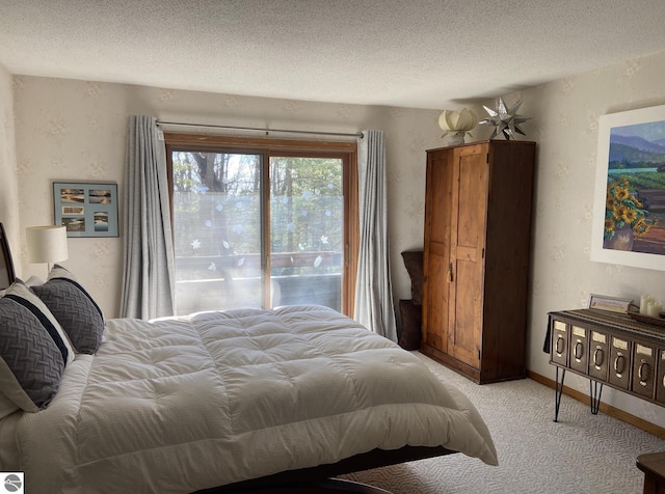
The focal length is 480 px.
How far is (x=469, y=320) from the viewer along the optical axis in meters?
4.23

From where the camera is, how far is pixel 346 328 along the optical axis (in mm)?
3031

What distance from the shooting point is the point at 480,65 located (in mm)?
3506

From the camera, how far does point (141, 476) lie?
6.00 feet

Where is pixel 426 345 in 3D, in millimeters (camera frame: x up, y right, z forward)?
(-991, 949, 4883)

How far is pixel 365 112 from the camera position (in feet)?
16.3

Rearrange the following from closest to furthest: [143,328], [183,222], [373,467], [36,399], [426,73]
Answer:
1. [36,399]
2. [373,467]
3. [143,328]
4. [426,73]
5. [183,222]

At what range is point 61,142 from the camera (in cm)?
403

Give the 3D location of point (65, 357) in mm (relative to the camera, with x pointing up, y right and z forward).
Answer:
(-516, -1242, 2254)

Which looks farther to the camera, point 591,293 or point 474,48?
point 591,293

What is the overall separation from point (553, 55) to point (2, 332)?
350cm

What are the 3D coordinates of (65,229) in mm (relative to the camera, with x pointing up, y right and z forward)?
(135, -2098, 3809)

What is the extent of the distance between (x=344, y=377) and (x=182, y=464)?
30.7 inches

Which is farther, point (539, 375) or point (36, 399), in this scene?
point (539, 375)

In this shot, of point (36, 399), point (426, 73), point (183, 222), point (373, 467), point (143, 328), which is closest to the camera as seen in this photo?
point (36, 399)

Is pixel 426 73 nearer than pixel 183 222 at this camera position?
Yes

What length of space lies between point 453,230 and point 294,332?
2.08 m

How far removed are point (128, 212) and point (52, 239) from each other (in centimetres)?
82

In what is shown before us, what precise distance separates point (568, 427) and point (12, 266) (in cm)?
396

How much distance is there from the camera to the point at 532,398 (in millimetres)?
3834

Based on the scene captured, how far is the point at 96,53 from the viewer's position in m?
3.26

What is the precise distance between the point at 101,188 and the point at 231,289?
146 cm

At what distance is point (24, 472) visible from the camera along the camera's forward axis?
1.73 metres
